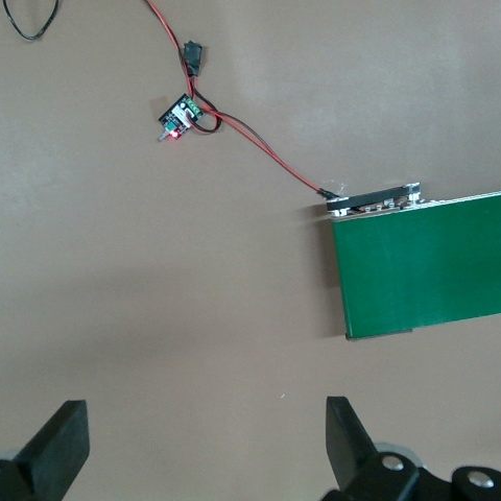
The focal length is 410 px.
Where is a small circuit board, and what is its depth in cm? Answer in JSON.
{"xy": [184, 114], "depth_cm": 51.8}
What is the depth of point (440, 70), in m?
0.514
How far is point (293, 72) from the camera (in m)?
0.516
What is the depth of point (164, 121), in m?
0.525
